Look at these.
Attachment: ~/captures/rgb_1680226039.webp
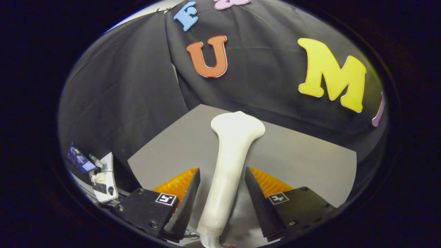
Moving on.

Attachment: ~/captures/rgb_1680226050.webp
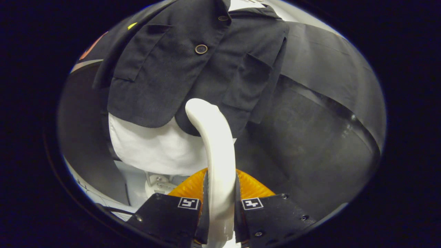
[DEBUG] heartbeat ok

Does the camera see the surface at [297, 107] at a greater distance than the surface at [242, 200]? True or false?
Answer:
true
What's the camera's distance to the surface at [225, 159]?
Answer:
about 4.5 inches
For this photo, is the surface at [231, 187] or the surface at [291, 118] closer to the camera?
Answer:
the surface at [231, 187]
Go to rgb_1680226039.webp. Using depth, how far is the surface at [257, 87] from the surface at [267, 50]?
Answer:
about 8.8 inches
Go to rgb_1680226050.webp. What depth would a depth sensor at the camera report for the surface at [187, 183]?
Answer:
about 3.7 inches
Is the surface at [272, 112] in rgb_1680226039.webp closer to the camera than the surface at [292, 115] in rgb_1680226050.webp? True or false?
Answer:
false
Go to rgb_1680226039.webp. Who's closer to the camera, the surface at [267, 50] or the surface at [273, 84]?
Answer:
the surface at [267, 50]
